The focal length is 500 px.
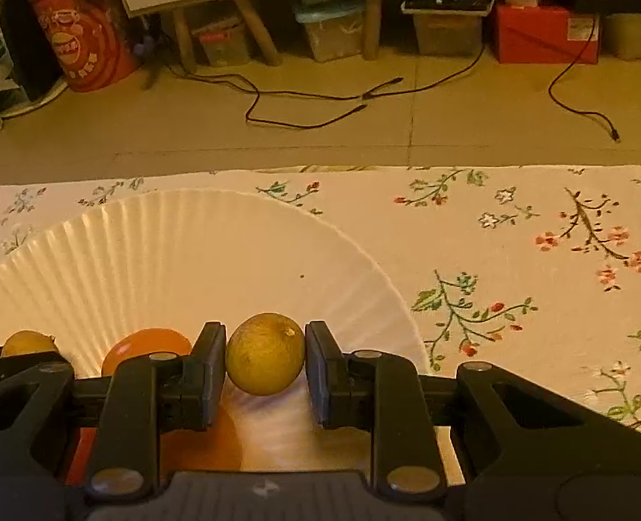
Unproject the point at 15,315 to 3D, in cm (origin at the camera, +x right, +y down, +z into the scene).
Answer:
(-13.5, 2.7, 19.5)

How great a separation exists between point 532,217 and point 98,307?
0.199 m

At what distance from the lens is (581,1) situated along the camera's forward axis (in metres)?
0.776

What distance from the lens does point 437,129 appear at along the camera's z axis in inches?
32.50

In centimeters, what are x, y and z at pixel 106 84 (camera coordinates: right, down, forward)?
(-56.8, -46.9, 120.0)

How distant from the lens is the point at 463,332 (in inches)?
7.47

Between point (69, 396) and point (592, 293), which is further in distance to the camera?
point (592, 293)

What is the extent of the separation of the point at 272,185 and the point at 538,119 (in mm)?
695

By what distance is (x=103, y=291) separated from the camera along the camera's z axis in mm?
206

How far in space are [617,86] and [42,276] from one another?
0.996m

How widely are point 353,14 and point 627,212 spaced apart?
2.927 ft

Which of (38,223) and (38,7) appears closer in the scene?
(38,223)

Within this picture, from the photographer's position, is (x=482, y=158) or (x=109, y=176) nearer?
(x=482, y=158)

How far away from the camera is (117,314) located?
204 mm

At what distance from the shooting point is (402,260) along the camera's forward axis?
0.218 meters

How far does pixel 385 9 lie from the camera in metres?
0.958

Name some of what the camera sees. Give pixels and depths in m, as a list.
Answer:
- small yellow-green round fruit (266, 353): 0.140 m
- plate (147, 250): 0.208 m

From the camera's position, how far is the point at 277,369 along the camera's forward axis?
14.1cm
